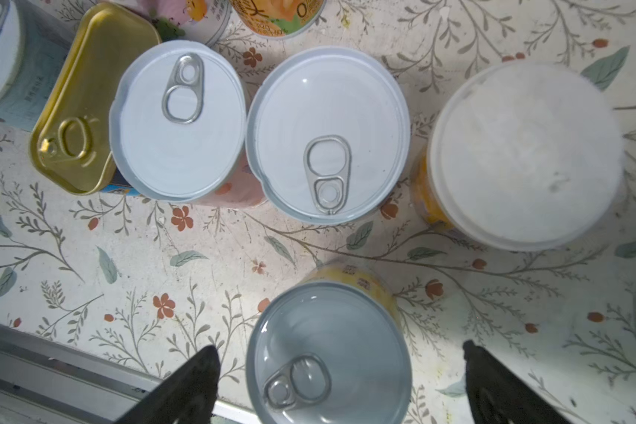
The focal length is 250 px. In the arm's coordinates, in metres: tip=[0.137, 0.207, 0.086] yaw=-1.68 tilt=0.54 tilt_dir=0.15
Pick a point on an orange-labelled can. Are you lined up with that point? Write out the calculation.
Orange-labelled can: at (276, 16)
Going straight down, the gripper lands at: (343, 351)
Error right in the picture ≈ -0.049 m
Error up in the picture ≈ 0.174 m
Picture right, in the arm's axes = (cos(yaw), sin(yaw)) = (cos(-1.68), sin(-1.68)) = (-0.109, -0.994)
Picture up, in the arm's axes = (-sin(yaw), cos(yaw)) = (0.994, -0.109)
Move = error right × picture right + error up × picture up = -0.049 × (-0.109, -0.994) + 0.174 × (0.994, -0.109) = (0.178, 0.030) m
Target = tip + move = (0.137, 0.207) + (0.178, 0.030) = (0.315, 0.237) m
Length of the move = √(0.178² + 0.030²) = 0.181 m
Lined up (within 0.02 m)? 0.181 ≥ 0.02, so no
